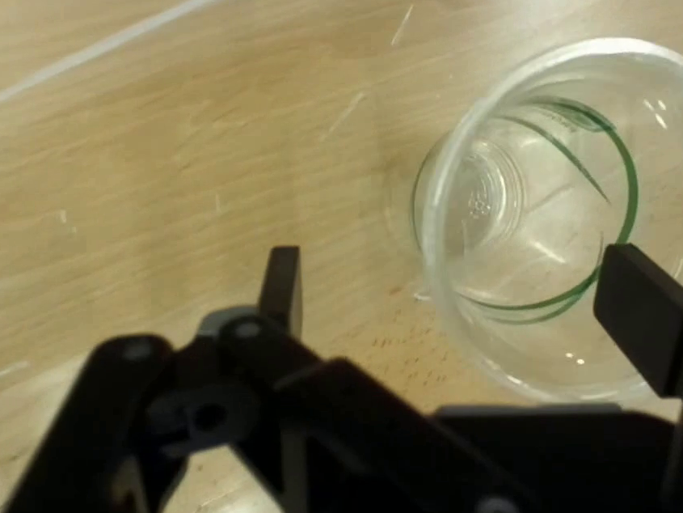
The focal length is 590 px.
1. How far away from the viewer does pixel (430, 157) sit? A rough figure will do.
In this image, the depth of pixel (430, 157) is roughly 257 mm.
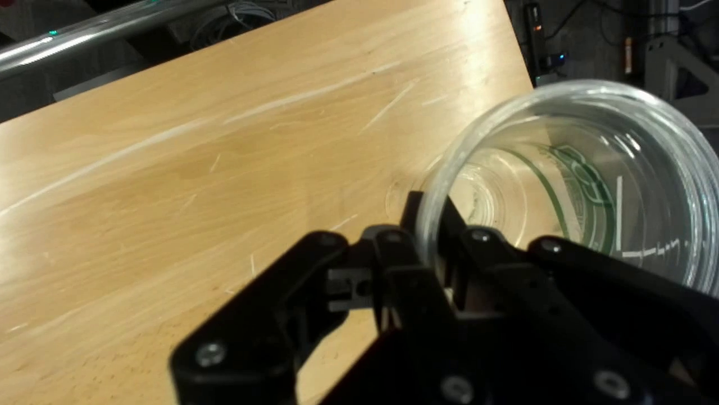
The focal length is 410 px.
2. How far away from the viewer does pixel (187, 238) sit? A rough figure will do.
In this image, the depth of pixel (187, 238) is roughly 366 mm.
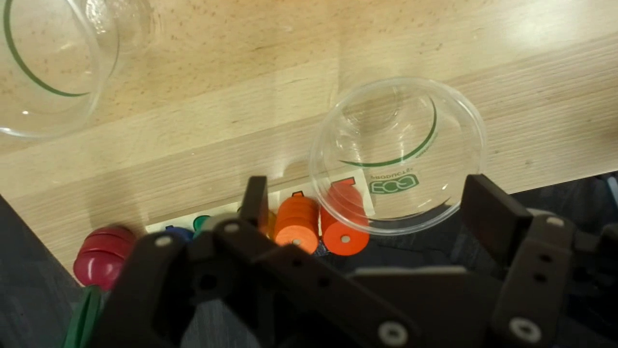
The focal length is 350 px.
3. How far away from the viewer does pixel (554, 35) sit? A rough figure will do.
In this image, the depth of pixel (554, 35) is roughly 263 mm.
